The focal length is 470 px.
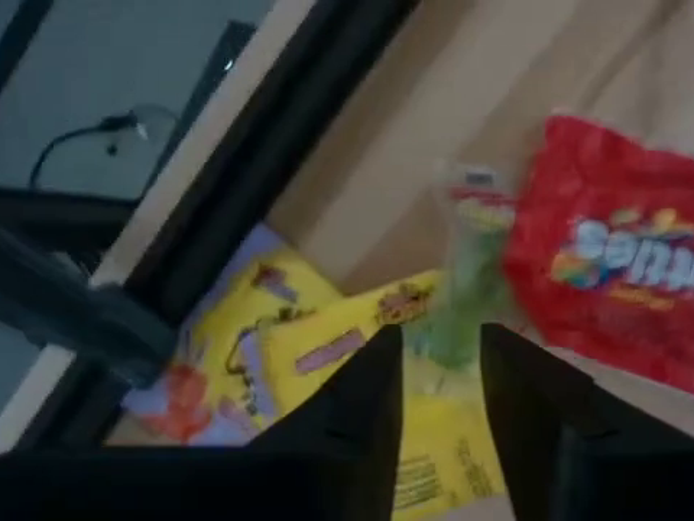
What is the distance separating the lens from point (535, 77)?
5.68 inches

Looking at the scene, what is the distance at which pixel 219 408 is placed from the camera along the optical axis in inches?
6.52

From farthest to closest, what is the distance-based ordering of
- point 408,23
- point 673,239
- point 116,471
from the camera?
point 408,23, point 673,239, point 116,471

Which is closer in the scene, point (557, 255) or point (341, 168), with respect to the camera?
point (557, 255)

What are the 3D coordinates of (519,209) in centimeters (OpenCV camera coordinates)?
(5.3, -1.6, 13.9)

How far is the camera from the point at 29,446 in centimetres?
17.4

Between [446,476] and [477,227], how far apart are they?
0.263ft

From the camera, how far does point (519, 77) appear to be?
14.5 centimetres

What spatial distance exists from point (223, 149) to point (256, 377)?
0.074 m

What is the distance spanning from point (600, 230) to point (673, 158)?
0.031 m

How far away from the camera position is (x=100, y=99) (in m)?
0.995

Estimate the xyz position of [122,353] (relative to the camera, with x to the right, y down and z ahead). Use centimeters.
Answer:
(-6.9, 2.9, 15.2)

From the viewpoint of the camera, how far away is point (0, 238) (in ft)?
0.527

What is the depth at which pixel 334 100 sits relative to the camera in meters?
0.153

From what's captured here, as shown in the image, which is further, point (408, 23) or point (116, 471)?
point (408, 23)

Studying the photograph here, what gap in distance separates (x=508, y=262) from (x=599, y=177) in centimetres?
3.7

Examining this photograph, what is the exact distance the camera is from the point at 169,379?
16.9 cm
